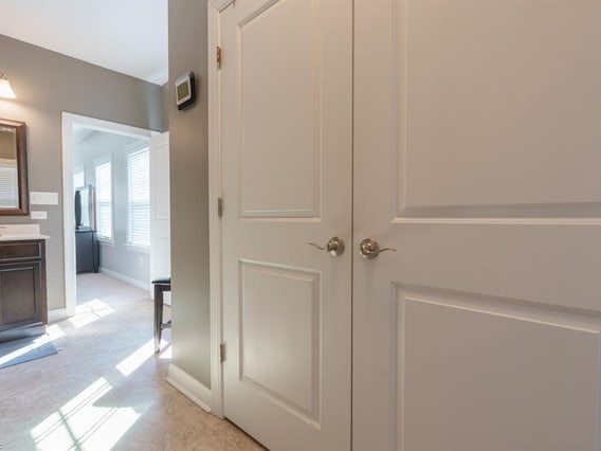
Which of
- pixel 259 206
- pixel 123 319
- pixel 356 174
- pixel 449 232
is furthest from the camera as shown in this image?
pixel 123 319

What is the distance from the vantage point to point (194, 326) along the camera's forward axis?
6.00 ft

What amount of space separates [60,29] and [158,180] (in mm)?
1582

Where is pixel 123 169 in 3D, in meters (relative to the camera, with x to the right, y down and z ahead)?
(-2.76, -0.87, 4.88)

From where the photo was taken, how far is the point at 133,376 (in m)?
2.07

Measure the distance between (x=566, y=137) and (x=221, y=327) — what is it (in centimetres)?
152

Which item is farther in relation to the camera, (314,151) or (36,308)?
(36,308)

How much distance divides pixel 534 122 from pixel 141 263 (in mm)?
4860

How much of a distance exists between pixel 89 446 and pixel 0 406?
2.43 feet

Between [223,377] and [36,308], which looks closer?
[223,377]

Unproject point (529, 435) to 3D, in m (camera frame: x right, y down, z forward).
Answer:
(0.55, 0.51, 0.75)

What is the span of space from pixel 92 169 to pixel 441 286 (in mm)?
6752

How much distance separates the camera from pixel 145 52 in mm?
3184

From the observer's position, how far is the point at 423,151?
884 mm

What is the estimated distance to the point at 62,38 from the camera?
2.95m

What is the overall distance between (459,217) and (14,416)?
231cm

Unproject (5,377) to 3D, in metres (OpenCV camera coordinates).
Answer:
(-1.91, 0.99, 2.04)

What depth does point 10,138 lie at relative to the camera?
9.67 feet

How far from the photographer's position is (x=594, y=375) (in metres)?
0.67

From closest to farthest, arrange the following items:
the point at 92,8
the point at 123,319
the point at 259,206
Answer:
the point at 259,206 < the point at 92,8 < the point at 123,319

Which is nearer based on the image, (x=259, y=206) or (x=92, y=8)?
(x=259, y=206)

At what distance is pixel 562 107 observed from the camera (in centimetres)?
68

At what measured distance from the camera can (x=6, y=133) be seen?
9.61ft
